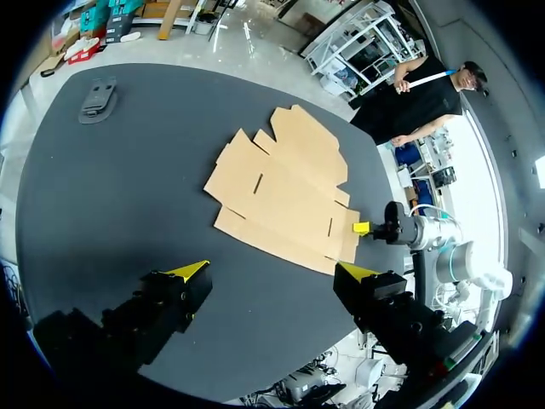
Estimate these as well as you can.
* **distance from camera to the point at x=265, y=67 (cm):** 173
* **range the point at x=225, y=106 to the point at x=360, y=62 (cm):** 319
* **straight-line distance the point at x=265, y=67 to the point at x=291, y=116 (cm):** 189
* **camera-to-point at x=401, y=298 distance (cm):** 6
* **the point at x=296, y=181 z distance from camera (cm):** 37
